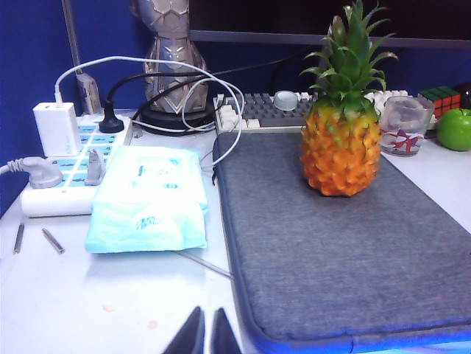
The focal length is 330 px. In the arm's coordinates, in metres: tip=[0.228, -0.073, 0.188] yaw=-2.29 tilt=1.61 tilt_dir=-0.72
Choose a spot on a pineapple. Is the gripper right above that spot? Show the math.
Pineapple: pixel (341, 133)
Where the gripper would land: below the image
Gap right in the image ≈ 0.121 m
Gap up in the image ≈ 0.302 m
Image right, in the arm's axes = (cos(yaw), sin(yaw)) = (cos(-2.29), sin(-2.29)) = (-0.659, -0.752)
Image up, in the arm's axes = (-sin(yaw), cos(yaw)) = (0.752, -0.659)
Move = gap right × image right + gap up × image up = 0.121 × (-0.659, -0.752) + 0.302 × (0.752, -0.659) = (0.147, -0.290) m
Goal = tip + move = (0.228, -0.073) + (0.147, -0.290) = (0.375, -0.363) m
Length of the move = √(0.147² + (-0.290)²) = 0.325 m
Lined up (within 0.02 m)? 0.325 ≥ 0.02, so no
